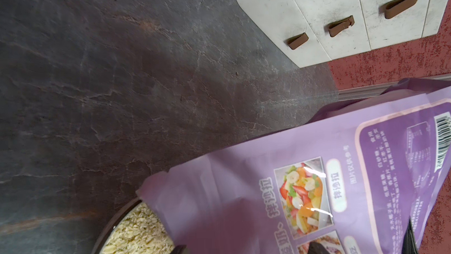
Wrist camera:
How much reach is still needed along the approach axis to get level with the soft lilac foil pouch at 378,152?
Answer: 1.6 in.
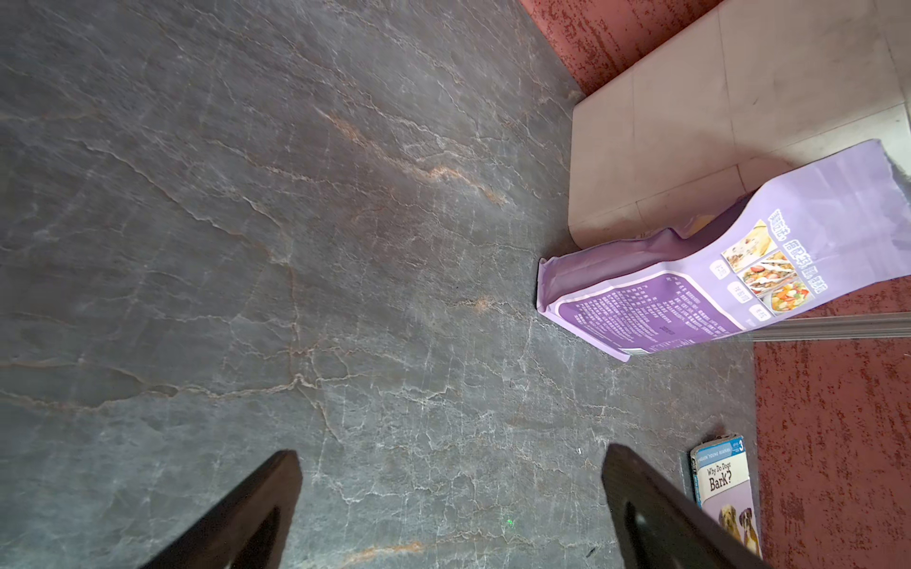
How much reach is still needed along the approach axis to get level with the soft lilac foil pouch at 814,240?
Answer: 5.6 in.
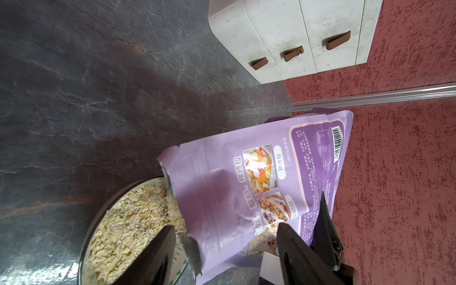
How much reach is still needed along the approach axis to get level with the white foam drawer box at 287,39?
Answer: 11.5 in.
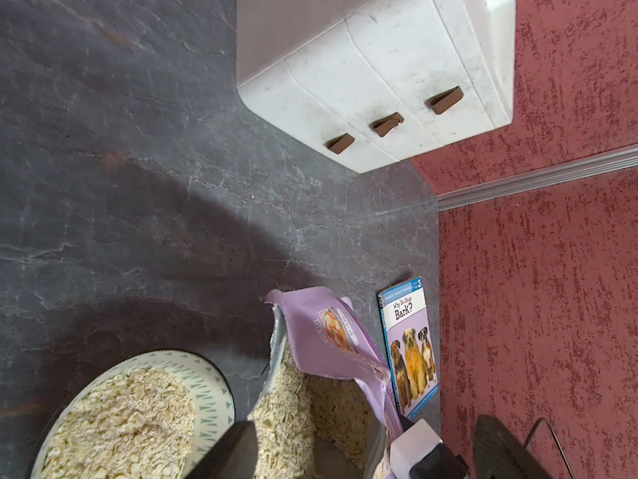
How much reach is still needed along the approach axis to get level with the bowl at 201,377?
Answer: 4.6 in.
